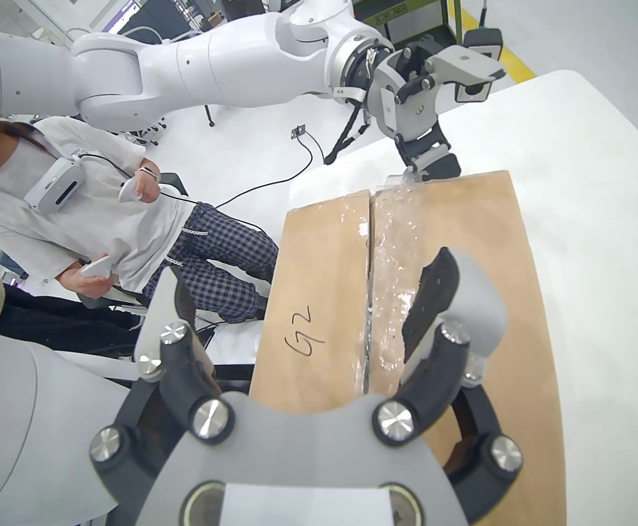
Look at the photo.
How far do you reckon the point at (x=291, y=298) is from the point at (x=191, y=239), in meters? 0.701m
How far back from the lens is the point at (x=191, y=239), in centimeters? 81.5cm
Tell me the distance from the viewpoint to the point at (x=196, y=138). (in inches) 96.8in
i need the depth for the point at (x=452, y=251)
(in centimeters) 9.5cm
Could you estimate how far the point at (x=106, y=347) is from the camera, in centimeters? 116.6cm
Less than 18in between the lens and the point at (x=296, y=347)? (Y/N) Y
